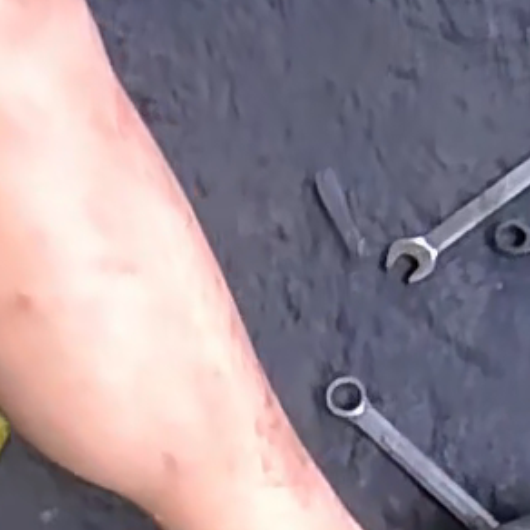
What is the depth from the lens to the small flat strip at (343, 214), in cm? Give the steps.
Edge pixels: (319, 170), (360, 259)
Real span parallel to the image plane ≈ 7.0 cm
Apparent span = sqrt((360 - 319)^2 + (259 - 170)^2) = 98 px
Focal length ≈ 1070 px
Depth = focal length * real span / apparent span = 1070 * 7.0 / 98 = 76.4 cm
